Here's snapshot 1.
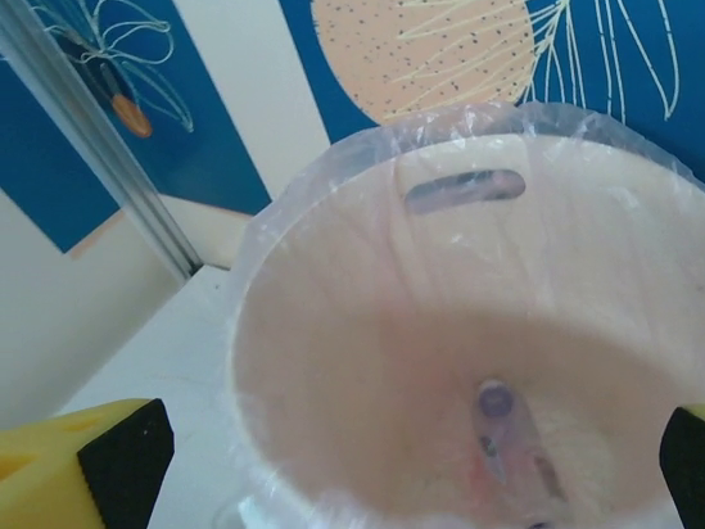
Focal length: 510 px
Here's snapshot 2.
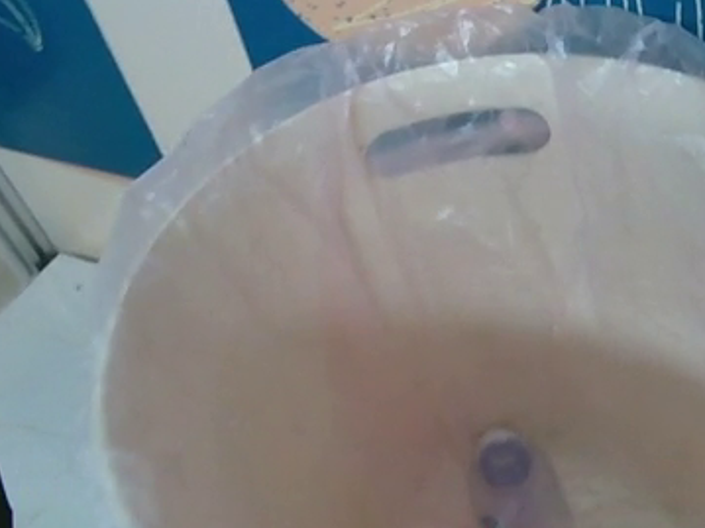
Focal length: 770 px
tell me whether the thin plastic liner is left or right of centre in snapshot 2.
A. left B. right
B.
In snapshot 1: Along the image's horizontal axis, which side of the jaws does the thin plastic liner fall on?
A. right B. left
A.
